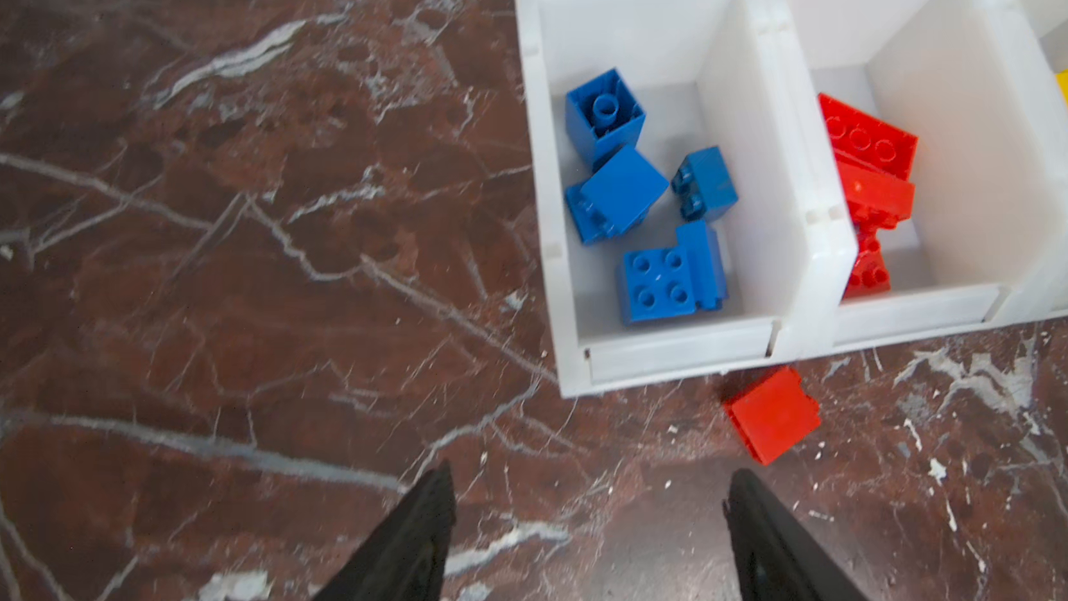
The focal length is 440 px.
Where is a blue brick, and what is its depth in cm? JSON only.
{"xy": [654, 272], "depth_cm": 21.5}
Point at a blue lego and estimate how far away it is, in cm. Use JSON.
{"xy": [701, 183], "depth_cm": 23.5}
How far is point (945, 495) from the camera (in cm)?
23.7
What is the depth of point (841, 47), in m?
0.273
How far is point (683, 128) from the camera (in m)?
0.278
